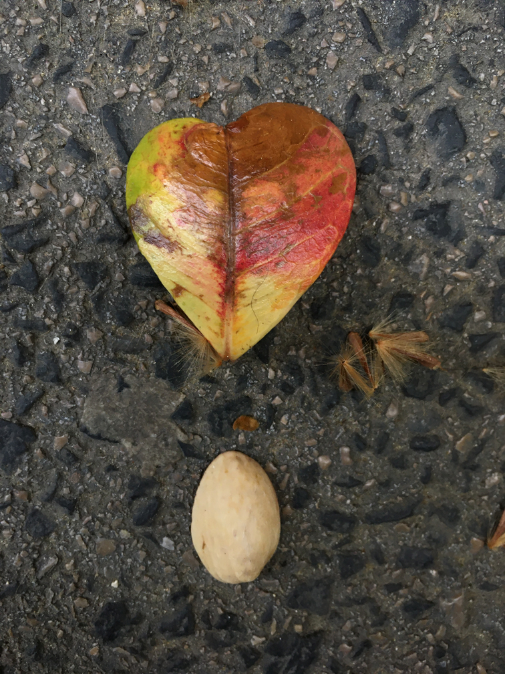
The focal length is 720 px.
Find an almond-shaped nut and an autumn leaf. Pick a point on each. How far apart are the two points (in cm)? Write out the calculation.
Almond-shaped nut: at (236, 519), depth ≈ 12.1 cm
Autumn leaf: at (241, 214), depth ≈ 10.7 cm
Offset across the image ≈ 4.8 cm
Depth offset = 12.1 − 10.7 = 1.4 cm
Distance = √(offset across the image² + depth offset²) = √(4.8² + 1.4²) = 5.0 cm
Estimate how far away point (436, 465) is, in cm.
12.7
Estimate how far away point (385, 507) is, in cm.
12.7
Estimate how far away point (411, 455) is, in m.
0.13
